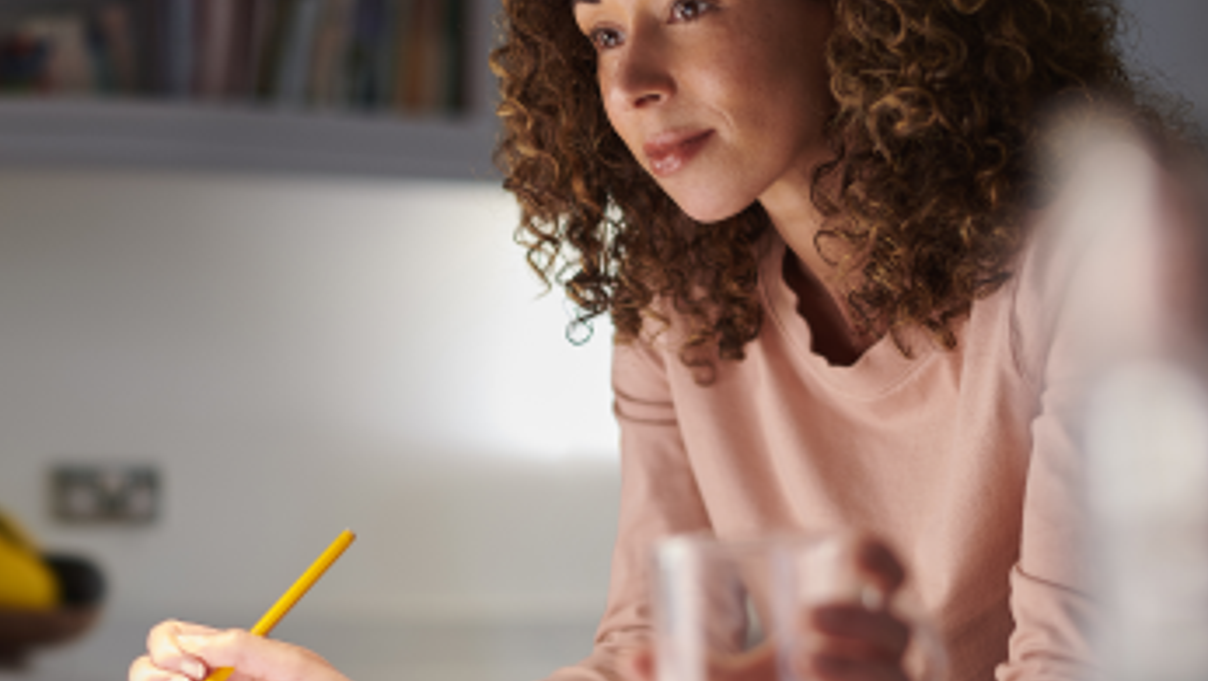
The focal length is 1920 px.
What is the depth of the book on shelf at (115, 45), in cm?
259.0
